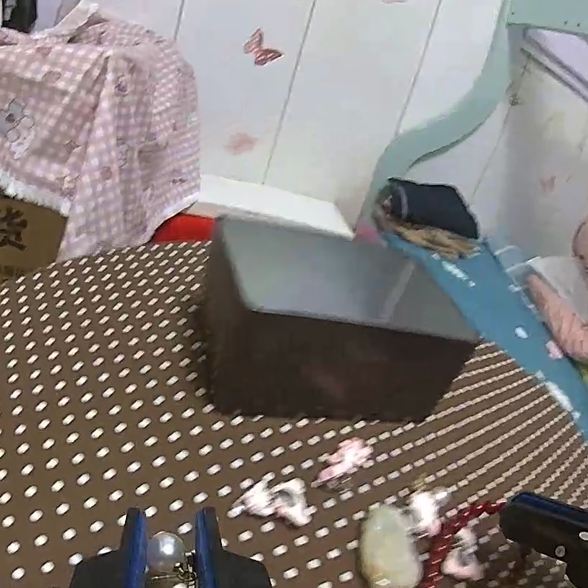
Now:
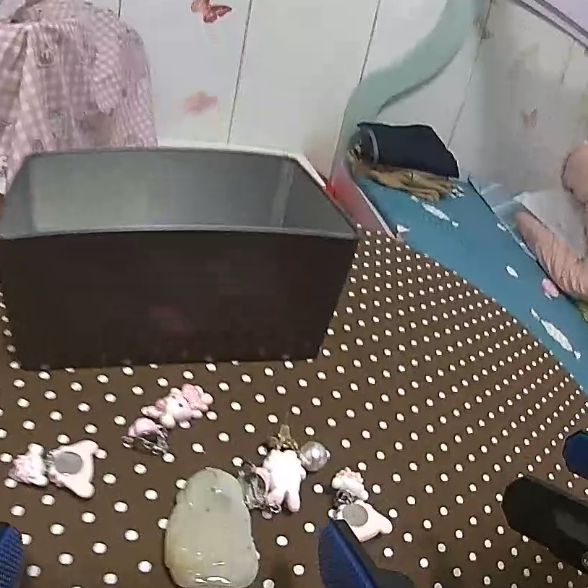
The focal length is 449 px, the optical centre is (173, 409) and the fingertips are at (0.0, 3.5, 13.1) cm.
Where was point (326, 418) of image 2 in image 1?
[440, 468]
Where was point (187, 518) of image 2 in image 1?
[375, 541]
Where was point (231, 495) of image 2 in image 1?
[398, 524]
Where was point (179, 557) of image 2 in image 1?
[373, 569]
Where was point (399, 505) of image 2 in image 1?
[490, 532]
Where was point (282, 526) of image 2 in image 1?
[425, 546]
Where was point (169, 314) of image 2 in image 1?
[331, 382]
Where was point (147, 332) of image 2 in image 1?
[315, 394]
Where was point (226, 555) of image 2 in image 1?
[402, 567]
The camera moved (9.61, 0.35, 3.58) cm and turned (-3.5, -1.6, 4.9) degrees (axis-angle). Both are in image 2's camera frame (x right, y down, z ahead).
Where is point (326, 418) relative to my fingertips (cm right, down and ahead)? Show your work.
Match in image 1: (440, 468)
Lens distortion: too large to triangulate
Depth ≈ 18.8 cm
Right of the camera ≈ 6.7 cm
Down from the camera ≈ 0.4 cm
From the fingertips = (right, down, depth) - fingertips = (6.7, 0.4, 18.8) - (0.0, 3.5, 13.1) = (6.7, -3.1, 5.7) cm
Would closing now pinch that exact spot? no
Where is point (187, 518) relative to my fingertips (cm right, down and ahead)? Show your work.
Match in image 1: (375, 541)
Lens distortion: too large to triangulate
Depth ≈ 14.6 cm
Right of the camera = (x - centre x) × depth / focal length = (187 - 173) × 14.6 / 449 = 0.5 cm
Down from the camera = (y - centre y) × depth / focal length = (518 - 409) × 14.6 / 449 = 3.5 cm
From the fingertips = (right, down, depth) - fingertips = (0.5, 3.5, 14.6) - (0.0, 3.5, 13.1) = (0.5, 0.0, 1.5) cm
Would closing now pinch that exact spot? maybe
